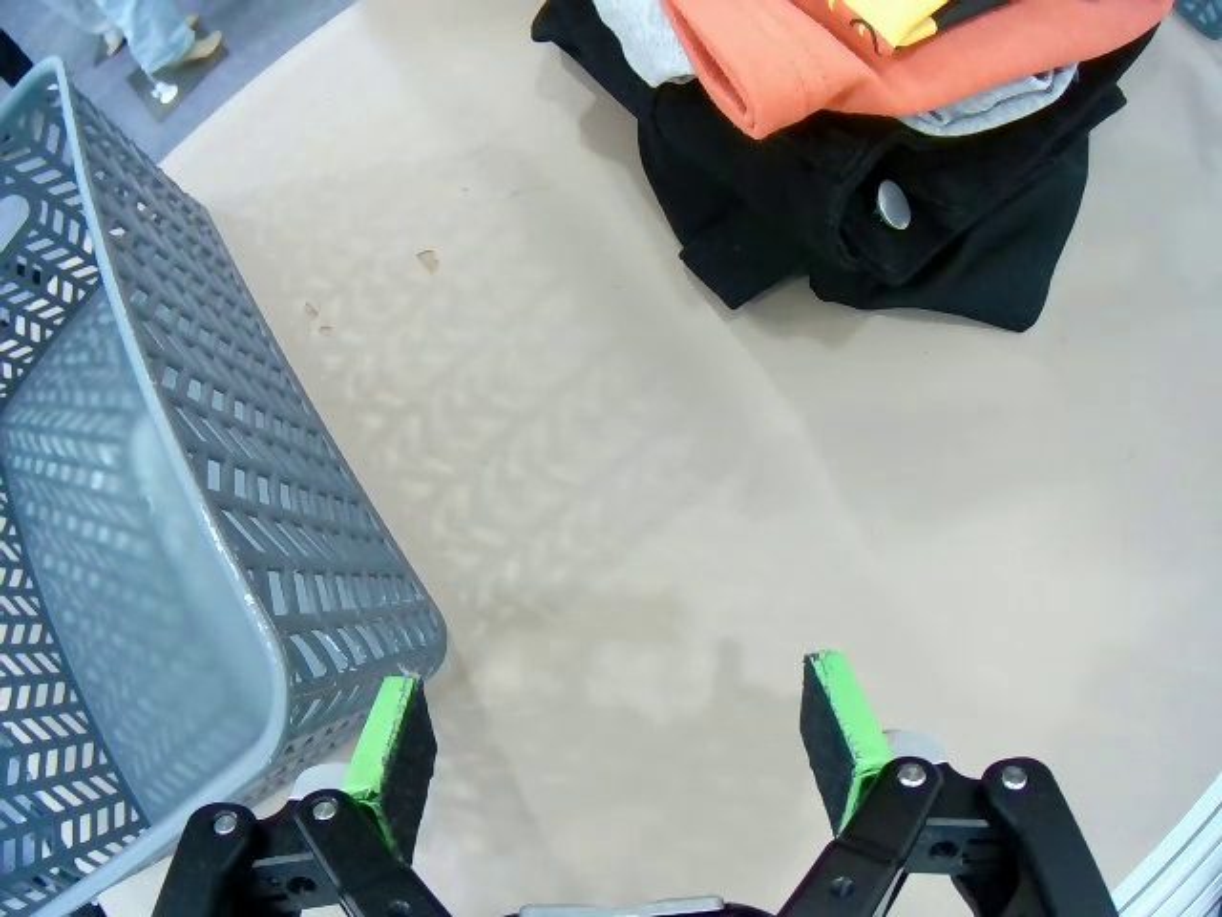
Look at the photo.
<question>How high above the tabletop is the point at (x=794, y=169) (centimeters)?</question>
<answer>It's 8.1cm up.</answer>
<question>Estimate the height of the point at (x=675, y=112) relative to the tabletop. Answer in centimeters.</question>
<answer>Its height is 6.1cm.</answer>
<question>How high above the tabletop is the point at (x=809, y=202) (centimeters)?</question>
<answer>It's 7.7cm up.</answer>
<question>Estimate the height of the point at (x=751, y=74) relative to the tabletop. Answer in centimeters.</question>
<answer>It's 12.0cm up.</answer>
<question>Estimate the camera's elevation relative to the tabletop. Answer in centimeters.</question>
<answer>The camera is at 25.2cm.</answer>
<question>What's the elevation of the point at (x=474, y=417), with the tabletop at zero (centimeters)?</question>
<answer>Its height is 0.0cm.</answer>
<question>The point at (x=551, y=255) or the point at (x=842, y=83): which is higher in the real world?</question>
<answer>It's the point at (x=842, y=83).</answer>
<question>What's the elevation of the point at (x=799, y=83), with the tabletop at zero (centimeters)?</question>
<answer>It's 11.9cm up.</answer>
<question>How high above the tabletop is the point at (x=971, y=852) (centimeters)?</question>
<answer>It's 15.5cm up.</answer>
